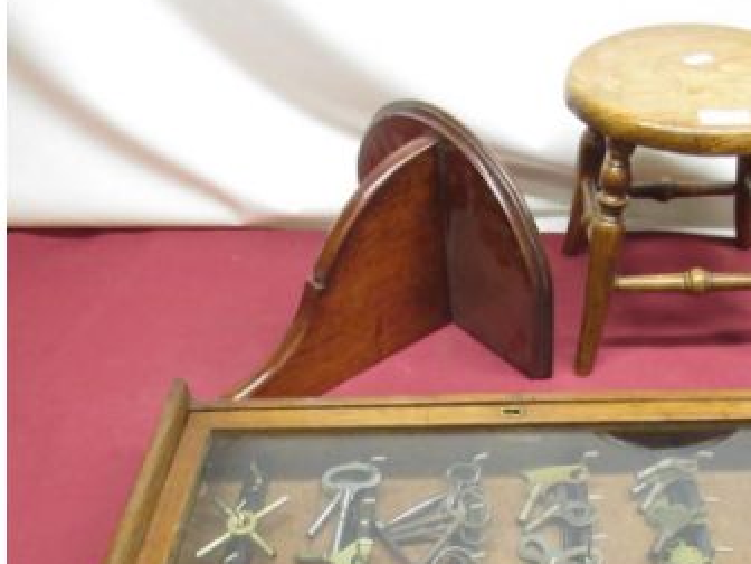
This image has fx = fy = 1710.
<question>Need depth of the glass panel from the camera. No need to be exact.</question>
<answer>1.2m</answer>
<question>Is the breadth of the brass key at column 242, row 527 smaller than 0.1m? Answer yes or no.</question>
<answer>yes</answer>
